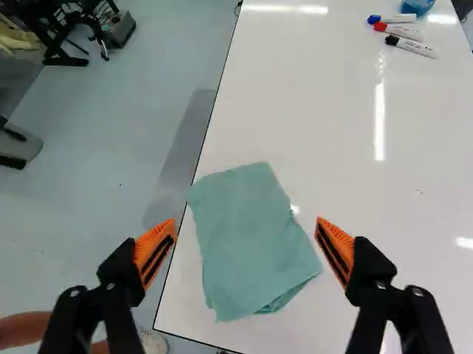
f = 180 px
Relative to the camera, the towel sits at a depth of 11.2 inches.
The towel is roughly 6.8 inches across.
